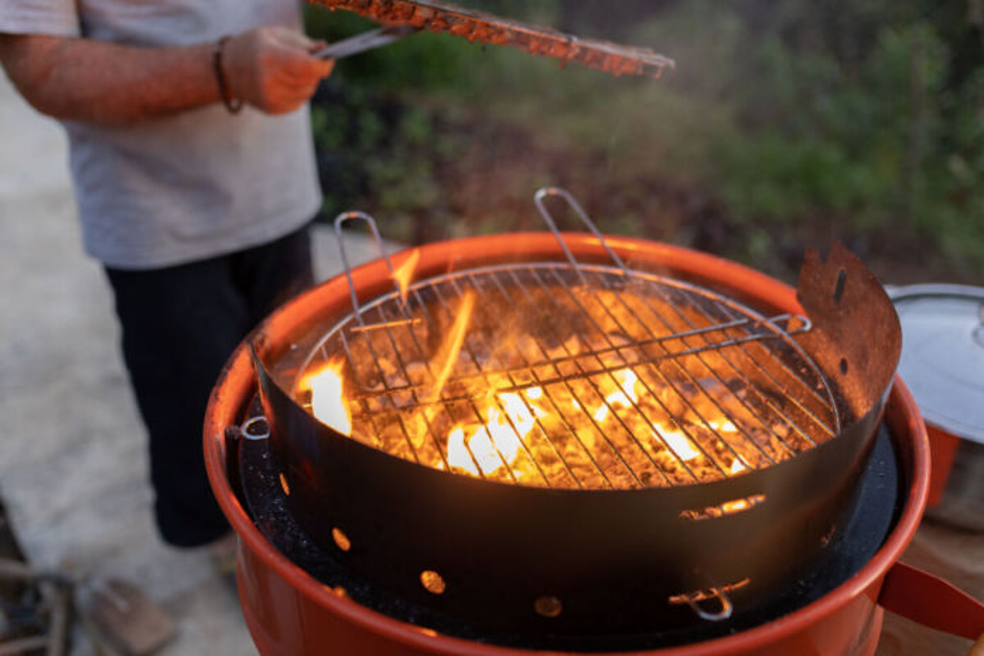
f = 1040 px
Prompt: Looking at this photo, what's the depth of the black bracelet at pixel (221, 78)?
[a] 238.9 cm
[b] 119.3 cm
[c] 59.6 cm
[d] 29.7 cm
Response: [b]

